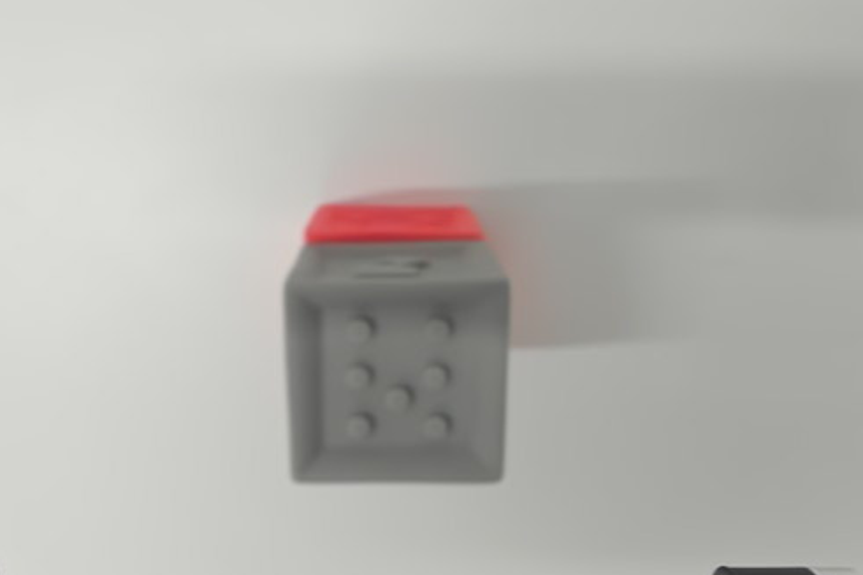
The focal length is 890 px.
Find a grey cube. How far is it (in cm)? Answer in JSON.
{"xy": [396, 326], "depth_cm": 22.0}
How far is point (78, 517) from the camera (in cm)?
34.6
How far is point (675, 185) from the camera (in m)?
0.31
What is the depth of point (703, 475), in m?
0.34
